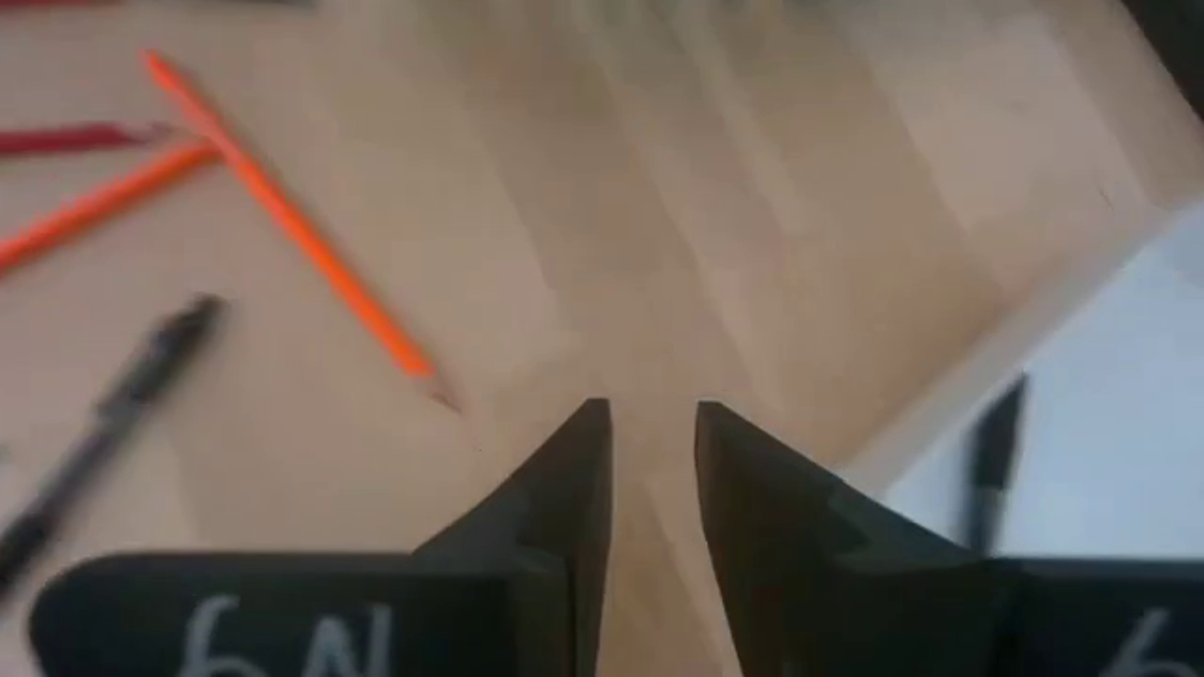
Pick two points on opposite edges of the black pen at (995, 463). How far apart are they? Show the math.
Real size: about 1.4 cm
Edge pixels: (968, 458), (1012, 467)
Apparent size = sqrt((1012 - 968)^2 + (467 - 458)^2) = 45 px
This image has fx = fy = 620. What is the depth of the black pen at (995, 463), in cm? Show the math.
Depth = focal length * real size / apparent size = 620 * 1.4 / 45 = 19.3 cm
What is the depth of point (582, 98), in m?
0.22
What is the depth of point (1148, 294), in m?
0.21
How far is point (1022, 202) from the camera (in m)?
0.21
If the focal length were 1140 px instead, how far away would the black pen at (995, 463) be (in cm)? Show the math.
Depth = focal length * real size / apparent size = 1140 * 1.4 / 45 = 35.5 cm
